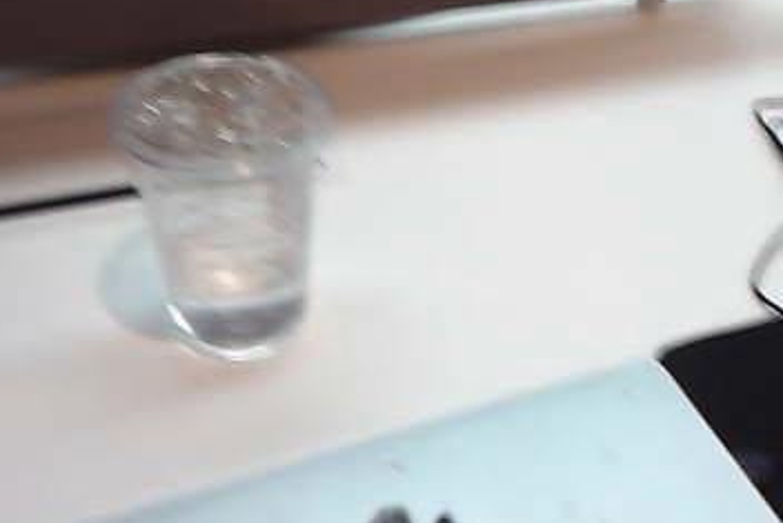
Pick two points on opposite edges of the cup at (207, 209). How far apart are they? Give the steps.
True size: about 14.1 cm
Opposite edges: (189, 343), (229, 54)
Size in the image = sqrt((229 - 189)^2 + (343 - 54)^2) = 292 px
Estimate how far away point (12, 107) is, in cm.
64.7
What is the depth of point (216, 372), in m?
0.485
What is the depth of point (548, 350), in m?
0.517
